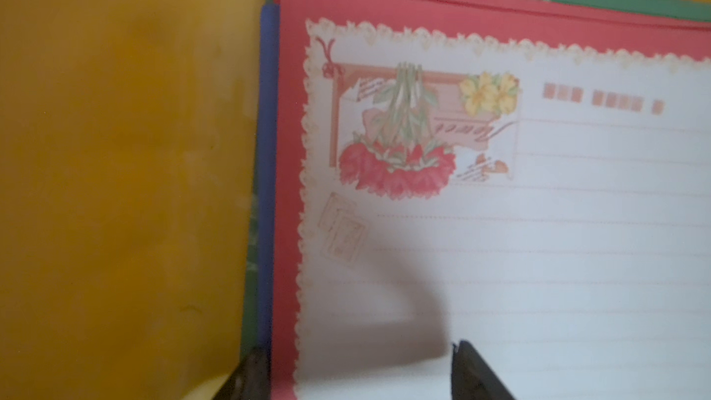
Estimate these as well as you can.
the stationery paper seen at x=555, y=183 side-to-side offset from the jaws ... Right 5.6 cm
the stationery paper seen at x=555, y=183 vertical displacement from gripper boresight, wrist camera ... Up 4.1 cm
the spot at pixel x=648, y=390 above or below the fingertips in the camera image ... Below
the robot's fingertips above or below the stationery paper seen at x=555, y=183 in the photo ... Below
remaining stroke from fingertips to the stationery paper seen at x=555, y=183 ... 2.2 cm
